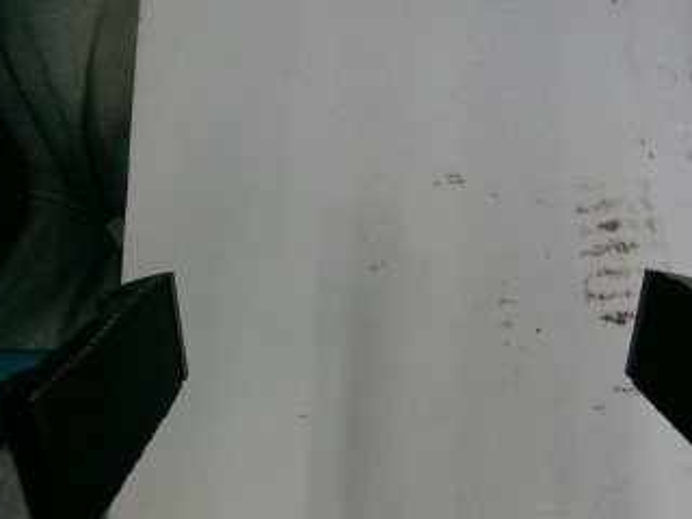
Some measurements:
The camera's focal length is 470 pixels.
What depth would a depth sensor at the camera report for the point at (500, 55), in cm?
24.5

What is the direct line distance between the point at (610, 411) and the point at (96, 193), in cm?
38.1

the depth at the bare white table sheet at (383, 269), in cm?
22.8

